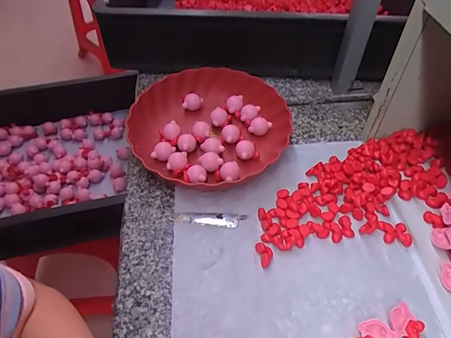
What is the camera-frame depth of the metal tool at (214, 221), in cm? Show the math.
Edges: (173, 215), (239, 221)
Physical span across the line of sight ~ 9.0 cm
Span in the image = sqrt((239 - 173)**2 + (221 - 215)**2) = 66 px
Focal length ~ 350 px
Distance from the camera = focal length * physical span / span in the image = 350 * 9.0 / 66 = 47.7 cm
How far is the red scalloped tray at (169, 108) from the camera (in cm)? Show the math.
Edges: (125, 129), (292, 129)
Physical span across the line of sight ~ 26.5 cm
Span in the image = 292 - 125 = 167 px
Distance from the camera = focal length * physical span / span in the image = 350 * 26.5 / 167 = 55.5 cm
